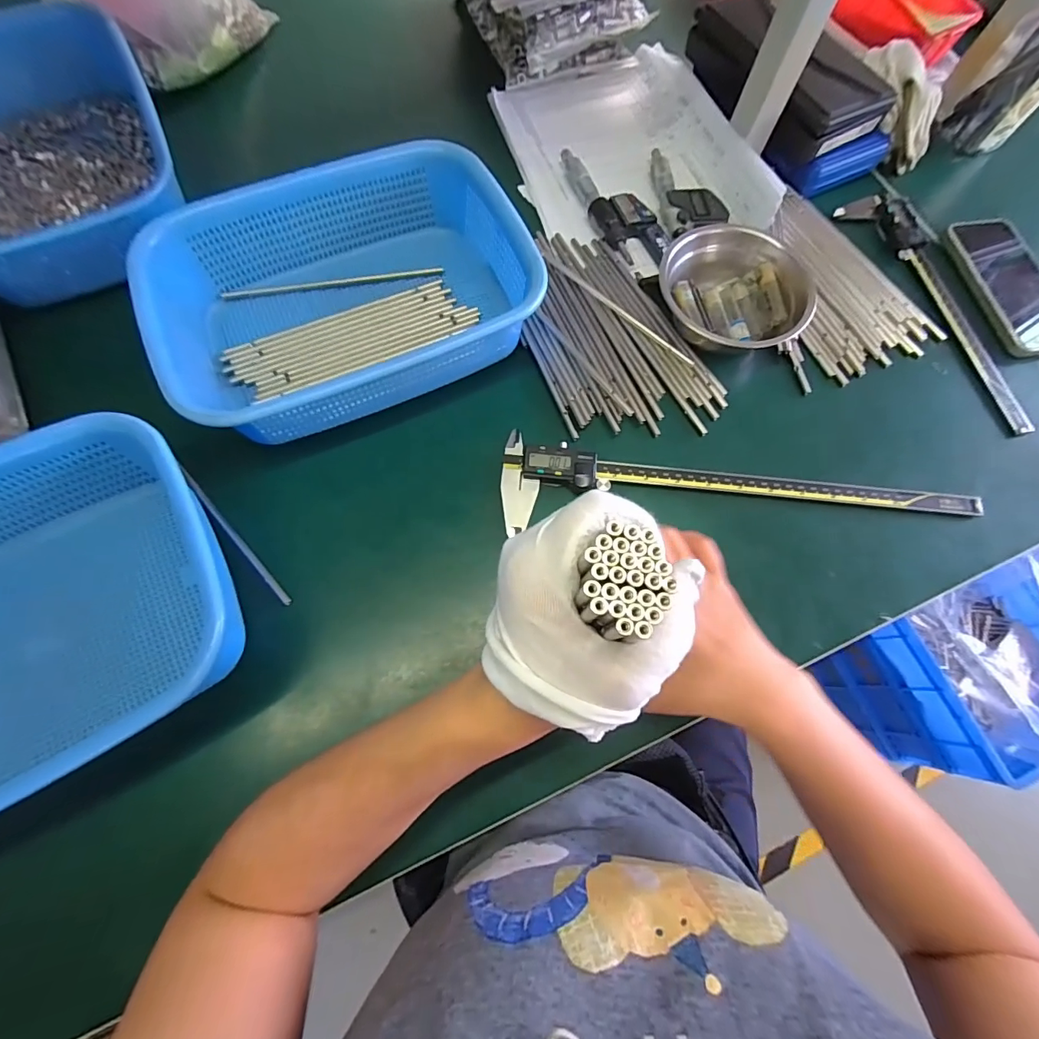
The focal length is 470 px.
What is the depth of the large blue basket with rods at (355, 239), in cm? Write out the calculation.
Edges: (144, 352), (526, 226)
Real span ≈ 33.5 cm
Apparent span = √((526 − 144)² + (352 − 226)²) = 402 px
Distance = focal length × real span / apparent span = 470 × 33.5 / 402 = 39.2 cm
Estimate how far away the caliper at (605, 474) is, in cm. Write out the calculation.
Edges: (503, 518), (979, 499)
Real span ≈ 38.6 cm
Apparent span = √((979 − 503)² + (518 − 499)²) = 476 px
Distance = focal length × real span / apparent span = 470 × 38.6 / 476 = 38.1 cm
